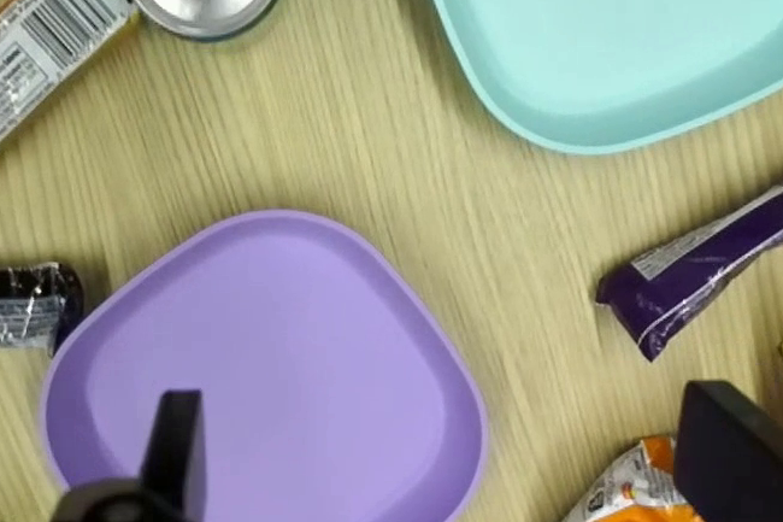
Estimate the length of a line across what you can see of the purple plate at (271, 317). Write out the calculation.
True size: about 19.2 cm
Opposite edges: (93, 312), (481, 462)
Size in pixels = sqrt((481 - 93)^2 + (462 - 312)^2) = 416 px
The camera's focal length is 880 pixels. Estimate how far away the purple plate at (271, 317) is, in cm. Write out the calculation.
Depth = focal length * true size / size in pixels = 880 * 19.2 / 416 = 40.6 cm
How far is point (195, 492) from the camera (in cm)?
13.1
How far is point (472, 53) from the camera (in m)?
0.38
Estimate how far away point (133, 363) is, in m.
0.42
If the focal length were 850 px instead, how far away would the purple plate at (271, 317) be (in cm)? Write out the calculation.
Depth = focal length * true size / size in pixels = 850 * 19.2 / 416 = 39.2 cm
